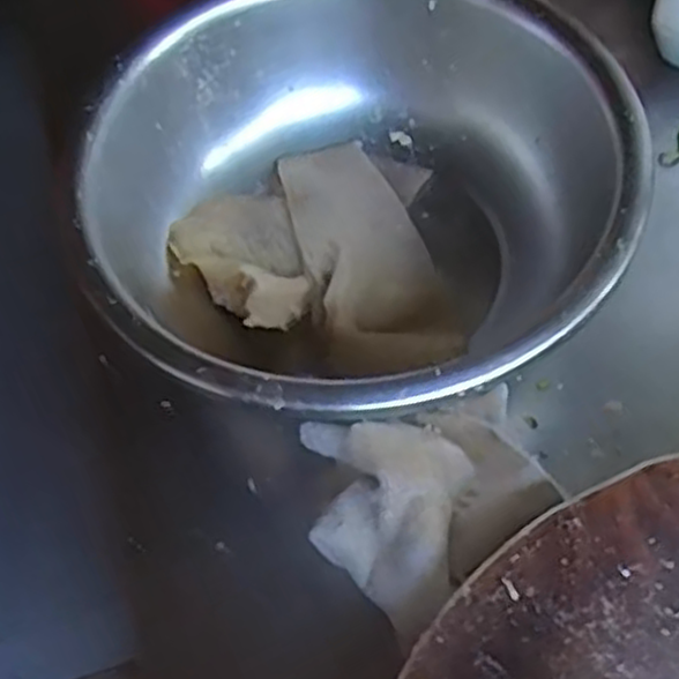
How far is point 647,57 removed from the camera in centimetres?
76.5

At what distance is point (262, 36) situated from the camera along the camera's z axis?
0.67 m

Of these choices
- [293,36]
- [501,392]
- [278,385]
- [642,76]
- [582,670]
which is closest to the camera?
[582,670]

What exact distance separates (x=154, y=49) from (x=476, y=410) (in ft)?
1.12

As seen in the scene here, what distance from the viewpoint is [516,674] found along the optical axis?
416 mm

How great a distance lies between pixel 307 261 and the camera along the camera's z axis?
0.64 metres

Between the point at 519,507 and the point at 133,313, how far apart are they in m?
0.25

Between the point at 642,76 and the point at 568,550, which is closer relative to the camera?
the point at 568,550

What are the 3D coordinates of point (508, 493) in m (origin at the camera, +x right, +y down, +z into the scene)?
(0.100, 0.091, 0.495)

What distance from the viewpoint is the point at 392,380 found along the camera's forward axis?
0.46 metres

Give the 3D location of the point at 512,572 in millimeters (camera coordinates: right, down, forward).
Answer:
(91, 123, 441)

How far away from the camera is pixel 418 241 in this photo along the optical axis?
0.64m

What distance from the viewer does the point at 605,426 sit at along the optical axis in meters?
0.57

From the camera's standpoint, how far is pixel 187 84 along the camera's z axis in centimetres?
65.6

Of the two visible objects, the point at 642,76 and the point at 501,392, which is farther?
the point at 642,76

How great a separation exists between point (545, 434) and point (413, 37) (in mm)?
325

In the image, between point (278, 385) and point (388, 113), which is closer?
point (278, 385)

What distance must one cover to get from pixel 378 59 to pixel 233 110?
0.402ft

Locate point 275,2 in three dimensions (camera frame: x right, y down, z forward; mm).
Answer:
(-48, -253, 652)

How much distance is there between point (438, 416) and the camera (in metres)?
0.55

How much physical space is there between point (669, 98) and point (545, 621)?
0.49 m

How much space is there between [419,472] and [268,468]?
1039mm

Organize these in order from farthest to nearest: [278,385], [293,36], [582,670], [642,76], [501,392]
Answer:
[642,76]
[293,36]
[501,392]
[278,385]
[582,670]
